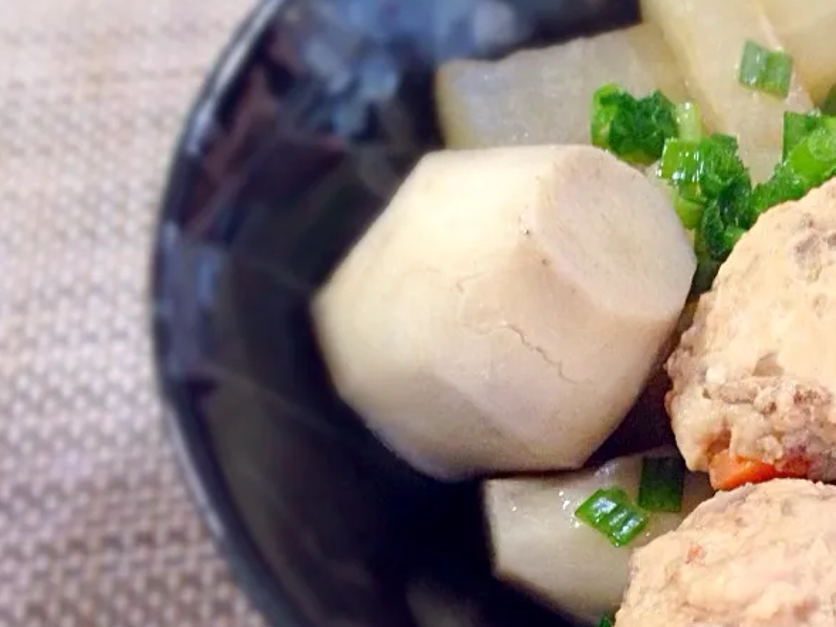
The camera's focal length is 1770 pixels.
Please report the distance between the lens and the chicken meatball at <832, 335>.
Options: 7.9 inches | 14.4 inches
7.9 inches

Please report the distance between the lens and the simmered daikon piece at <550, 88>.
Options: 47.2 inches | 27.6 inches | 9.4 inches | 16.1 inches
9.4 inches

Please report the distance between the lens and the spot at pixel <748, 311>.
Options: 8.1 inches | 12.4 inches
8.1 inches

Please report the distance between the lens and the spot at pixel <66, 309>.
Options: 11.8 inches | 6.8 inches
11.8 inches

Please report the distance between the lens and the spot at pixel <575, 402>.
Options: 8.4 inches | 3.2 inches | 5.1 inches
8.4 inches

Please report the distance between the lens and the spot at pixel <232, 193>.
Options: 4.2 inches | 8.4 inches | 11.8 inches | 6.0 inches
8.4 inches

